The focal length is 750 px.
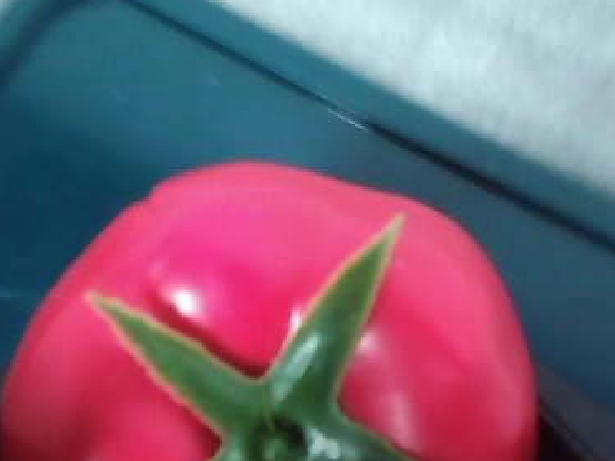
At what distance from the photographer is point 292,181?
105 millimetres

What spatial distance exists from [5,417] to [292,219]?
0.146 feet

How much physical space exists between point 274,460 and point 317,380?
0.01 metres

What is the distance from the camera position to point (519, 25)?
0.645 feet

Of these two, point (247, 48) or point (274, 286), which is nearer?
point (274, 286)

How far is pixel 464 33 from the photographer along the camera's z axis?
19.6cm

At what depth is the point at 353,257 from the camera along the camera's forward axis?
9.2 centimetres

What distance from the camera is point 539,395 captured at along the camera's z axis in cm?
10.5

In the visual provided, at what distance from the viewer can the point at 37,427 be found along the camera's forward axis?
0.09 metres

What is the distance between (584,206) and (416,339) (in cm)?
10.3

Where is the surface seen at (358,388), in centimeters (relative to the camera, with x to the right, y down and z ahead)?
(0.6, 1.9, 9.0)

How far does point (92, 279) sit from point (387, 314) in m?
0.04

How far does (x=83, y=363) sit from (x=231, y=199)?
28 mm

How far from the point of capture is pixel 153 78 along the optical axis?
0.19 meters

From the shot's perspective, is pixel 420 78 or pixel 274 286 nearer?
pixel 274 286

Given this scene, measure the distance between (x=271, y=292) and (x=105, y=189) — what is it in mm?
104

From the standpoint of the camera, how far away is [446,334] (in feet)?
0.31

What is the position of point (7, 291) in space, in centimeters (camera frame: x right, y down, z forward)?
(-7.2, 1.4, 17.6)

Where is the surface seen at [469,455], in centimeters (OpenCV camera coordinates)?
(1.9, 2.6, 9.1)

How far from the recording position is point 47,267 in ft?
0.58

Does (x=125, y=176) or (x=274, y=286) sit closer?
(x=274, y=286)
